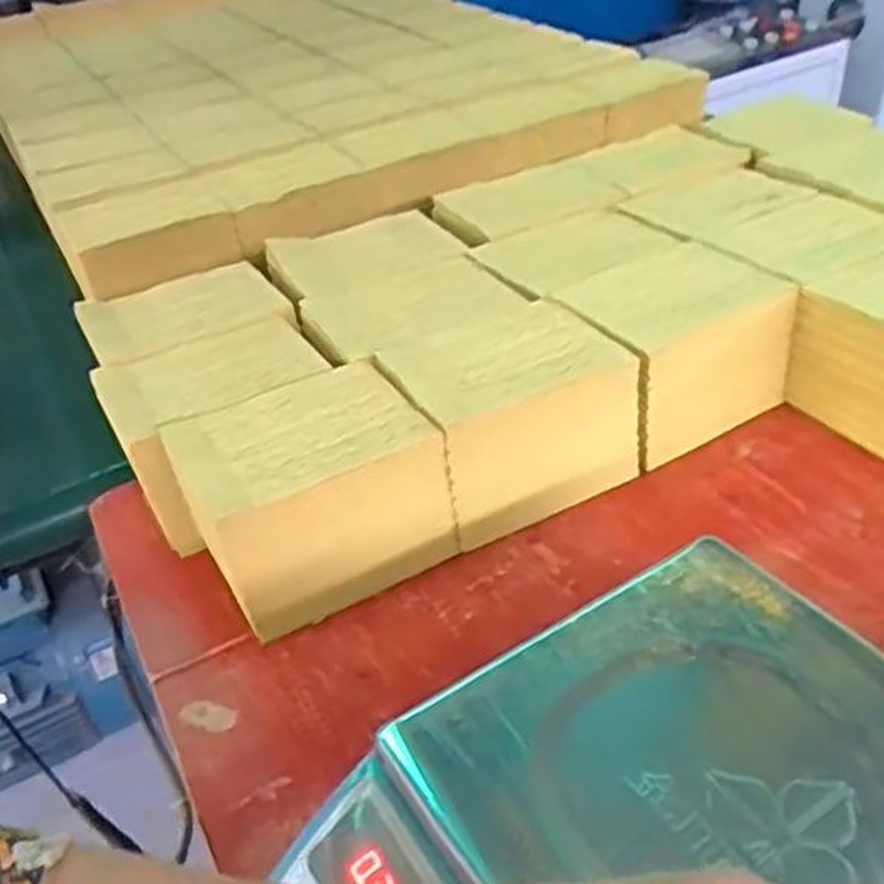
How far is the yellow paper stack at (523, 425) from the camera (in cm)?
70.3
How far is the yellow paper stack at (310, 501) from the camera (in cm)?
64.4
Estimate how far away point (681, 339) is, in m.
0.692
